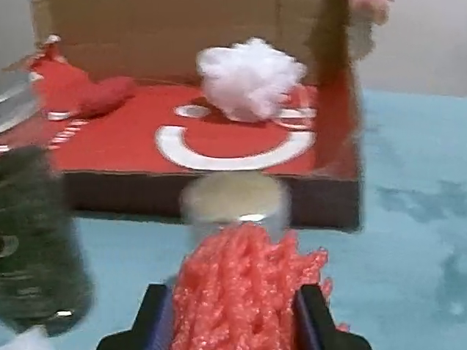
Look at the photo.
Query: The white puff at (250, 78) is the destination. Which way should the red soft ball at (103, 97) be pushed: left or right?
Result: Right
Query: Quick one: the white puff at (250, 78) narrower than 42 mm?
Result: No
